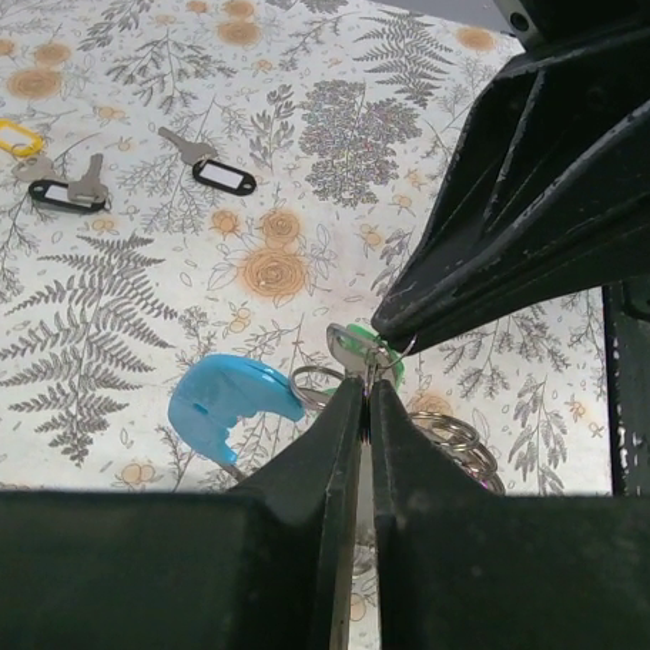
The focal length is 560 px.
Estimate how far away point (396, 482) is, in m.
0.08
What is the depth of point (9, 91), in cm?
42.6
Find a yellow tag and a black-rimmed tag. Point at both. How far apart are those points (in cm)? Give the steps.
Yellow tag: pixel (10, 137), depth ≈ 39.8 cm
Black-rimmed tag: pixel (217, 176), depth ≈ 40.7 cm
Offset in the image plane ≈ 15.1 cm
Depth offset = 40.7 - 39.8 = 0.9 cm
Straight-line distance = √(offset in the image plane² + depth offset²) = √(15.1² + 0.9²) = 15.1 cm
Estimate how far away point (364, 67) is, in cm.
51.0
